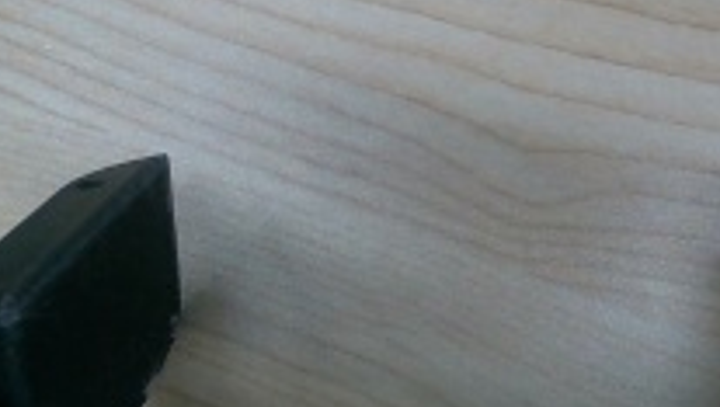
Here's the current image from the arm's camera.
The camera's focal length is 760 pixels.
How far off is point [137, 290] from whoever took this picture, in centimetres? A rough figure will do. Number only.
8
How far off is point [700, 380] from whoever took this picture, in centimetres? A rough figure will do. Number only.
10
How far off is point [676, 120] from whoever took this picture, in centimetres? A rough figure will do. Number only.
12
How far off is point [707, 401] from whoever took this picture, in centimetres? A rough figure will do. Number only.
10
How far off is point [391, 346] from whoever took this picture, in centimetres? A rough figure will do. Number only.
11
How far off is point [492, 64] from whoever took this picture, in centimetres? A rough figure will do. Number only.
12
